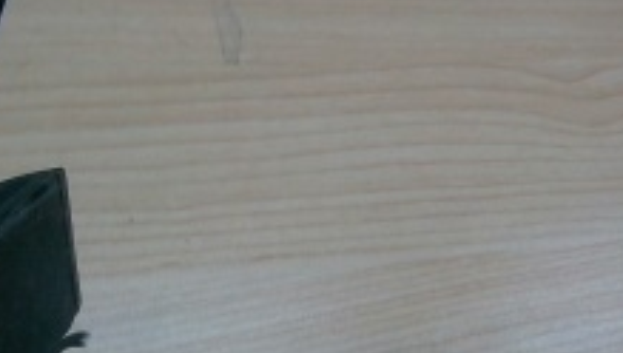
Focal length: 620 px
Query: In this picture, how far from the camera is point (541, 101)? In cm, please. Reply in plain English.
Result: The depth at point (541, 101) is 21.2 centimeters.
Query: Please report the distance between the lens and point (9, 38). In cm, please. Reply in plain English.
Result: The z-distance from the camera to point (9, 38) is 21.1 centimeters.
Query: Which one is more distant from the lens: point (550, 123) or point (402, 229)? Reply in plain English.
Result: Of point (550, 123) and point (402, 229), the camera is farther from point (550, 123).
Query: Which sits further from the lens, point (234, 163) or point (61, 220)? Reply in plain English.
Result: Depth comparison of point (61, 220) and point (234, 163): the farther is point (234, 163).
